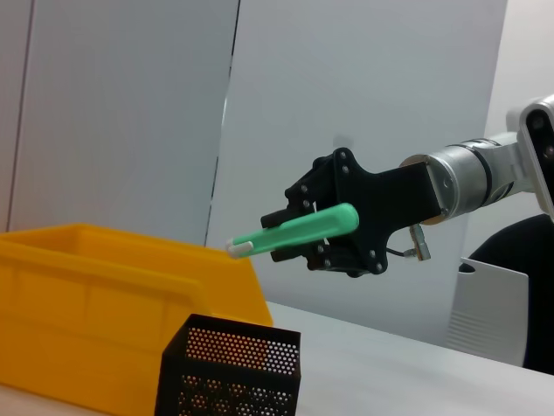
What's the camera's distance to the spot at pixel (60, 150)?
Its depth is about 54.9 centimetres.
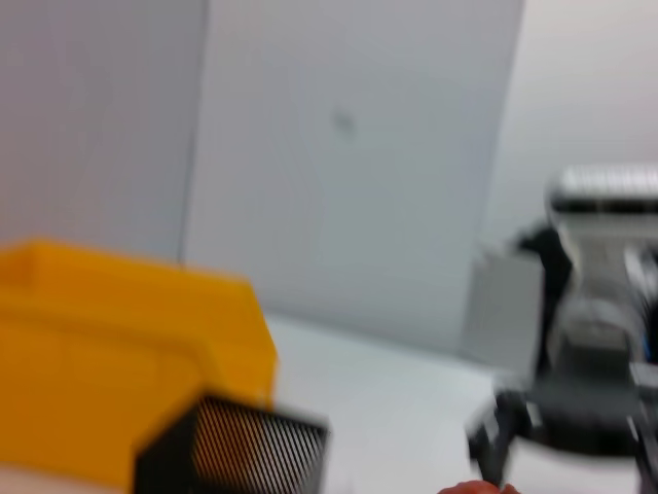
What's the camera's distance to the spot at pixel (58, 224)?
Its depth is about 60.5 centimetres.
